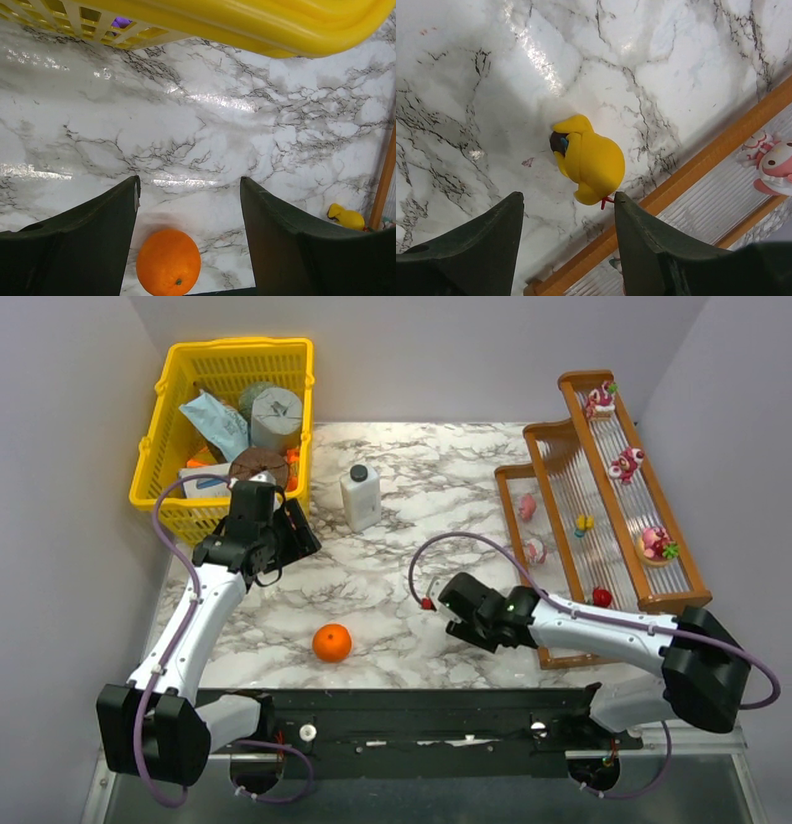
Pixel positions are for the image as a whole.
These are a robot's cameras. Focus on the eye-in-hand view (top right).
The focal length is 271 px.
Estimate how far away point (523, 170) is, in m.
0.18
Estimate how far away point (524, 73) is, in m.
0.15
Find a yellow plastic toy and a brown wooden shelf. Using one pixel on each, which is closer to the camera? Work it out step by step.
Yellow plastic toy: at (588, 160), depth: about 14.1 cm
Brown wooden shelf: at (700, 157), depth: about 22.4 cm
Depths: 14.1 < 22.4
Answer: yellow plastic toy
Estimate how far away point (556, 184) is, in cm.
20.0
